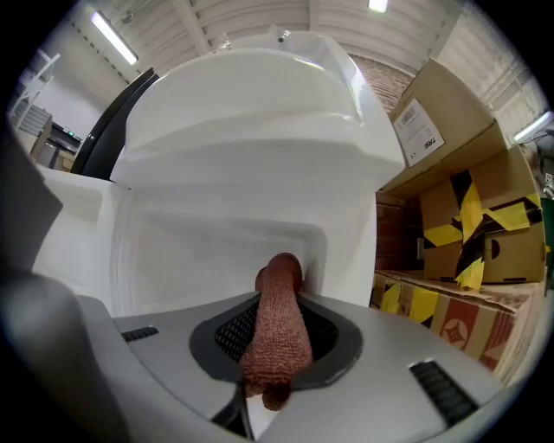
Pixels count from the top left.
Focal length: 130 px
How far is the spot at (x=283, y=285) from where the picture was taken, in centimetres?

9.4 centimetres

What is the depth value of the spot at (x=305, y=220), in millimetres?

93 millimetres

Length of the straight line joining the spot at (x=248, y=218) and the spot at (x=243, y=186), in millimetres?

25 millimetres

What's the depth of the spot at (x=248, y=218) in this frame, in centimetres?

9.8 centimetres

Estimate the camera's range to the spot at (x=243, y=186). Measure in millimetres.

95 millimetres

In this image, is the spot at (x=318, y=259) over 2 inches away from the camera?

yes

